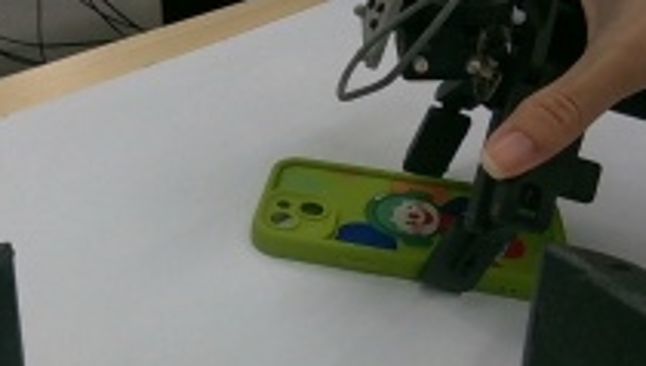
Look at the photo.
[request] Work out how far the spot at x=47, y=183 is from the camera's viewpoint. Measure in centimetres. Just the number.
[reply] 36.0
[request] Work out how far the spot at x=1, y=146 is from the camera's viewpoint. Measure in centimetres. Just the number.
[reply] 38.7
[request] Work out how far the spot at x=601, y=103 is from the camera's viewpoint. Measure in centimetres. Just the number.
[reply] 24.2
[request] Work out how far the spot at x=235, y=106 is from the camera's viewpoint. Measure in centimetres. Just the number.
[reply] 46.0
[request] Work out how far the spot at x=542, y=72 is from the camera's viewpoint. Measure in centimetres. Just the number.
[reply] 26.8
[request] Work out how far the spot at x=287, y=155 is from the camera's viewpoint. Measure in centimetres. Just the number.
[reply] 41.0
